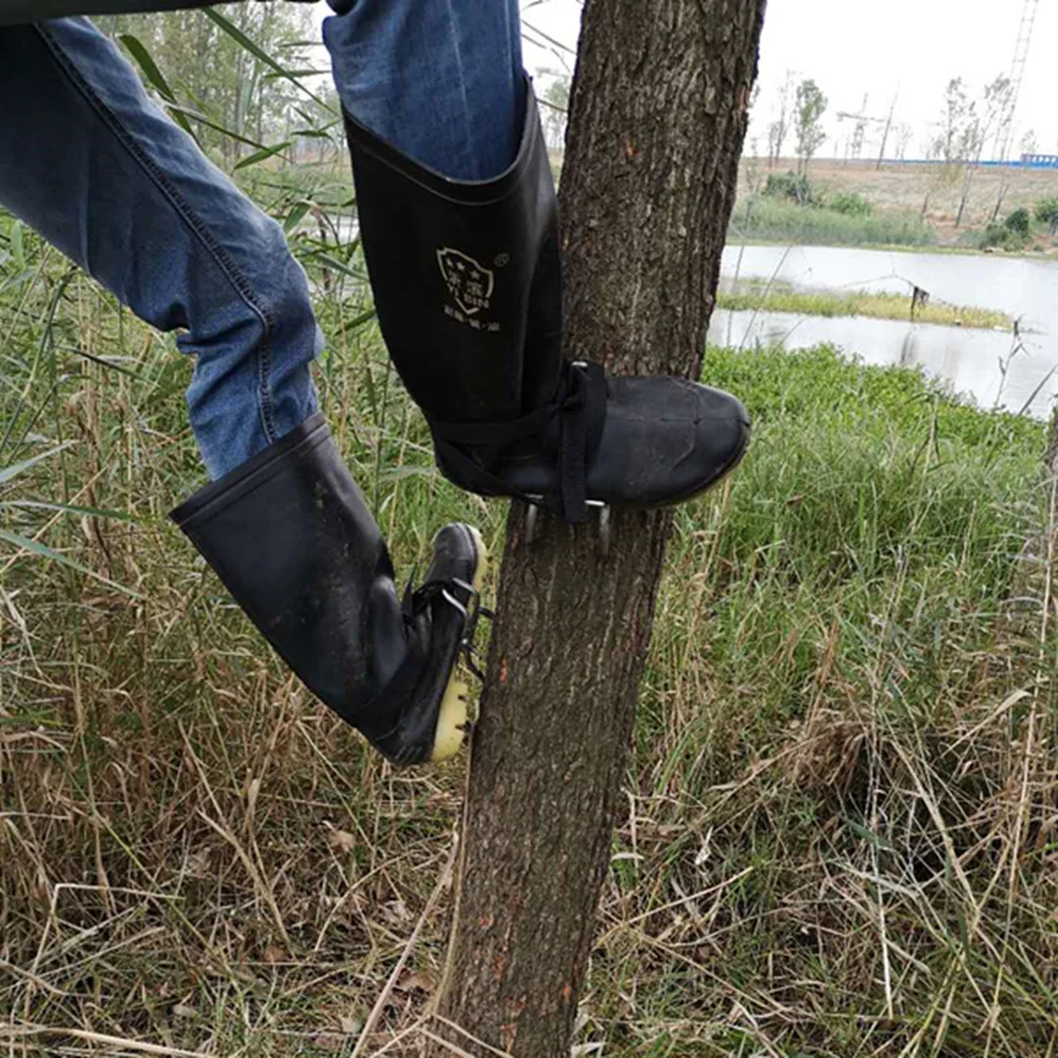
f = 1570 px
1. What depth would a depth sensor at the camera report for the spot at (345, 778) in feet? Tell me briefly.
About 7.1 ft.
2. Is it the case that the boot shaft at (464, 278) lies farther from the camera than the boot sole at (456, 684)?
No.
3. Quick check: how far is the boot shaft at (464, 278) from the boot sole at (456, 684) in feet? Tell me briefly.
Approximately 1.5 ft.
